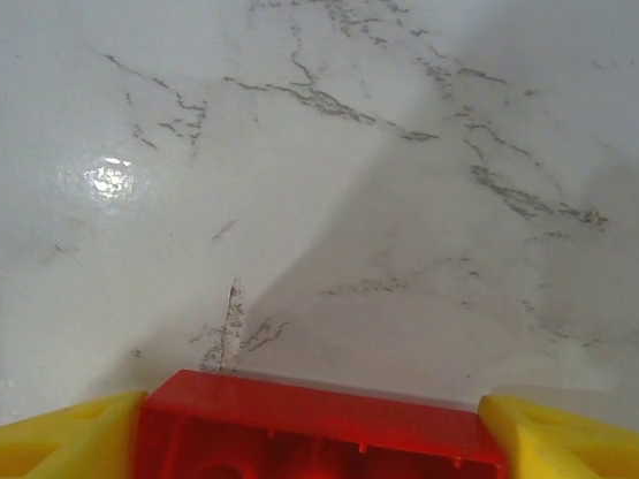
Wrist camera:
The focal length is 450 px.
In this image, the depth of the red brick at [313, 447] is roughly 0.083 m.
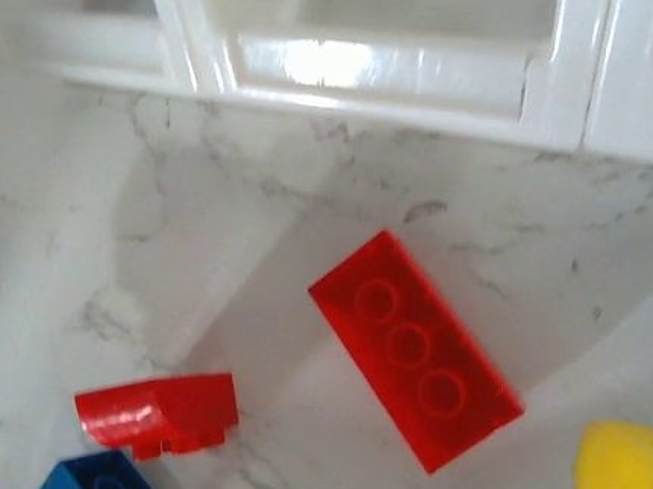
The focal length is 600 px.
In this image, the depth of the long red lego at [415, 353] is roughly 0.177 m.
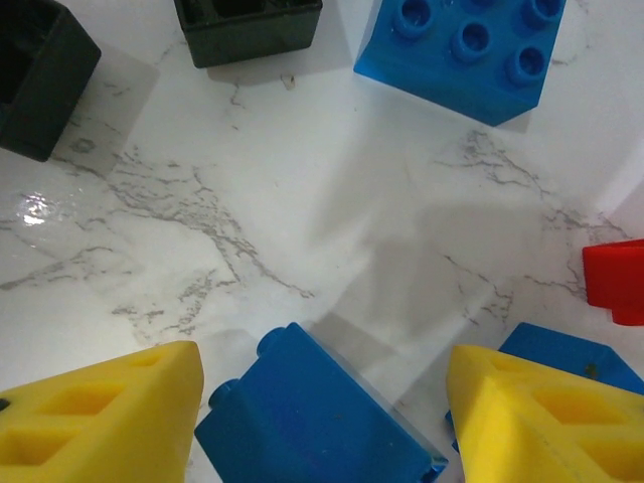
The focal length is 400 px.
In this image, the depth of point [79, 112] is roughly 0.101 m.
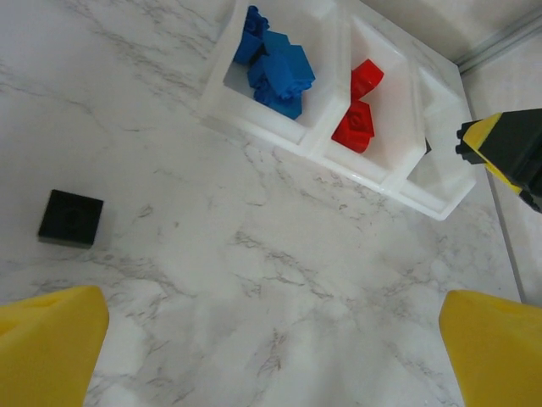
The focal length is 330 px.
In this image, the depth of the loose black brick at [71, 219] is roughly 0.213 m.
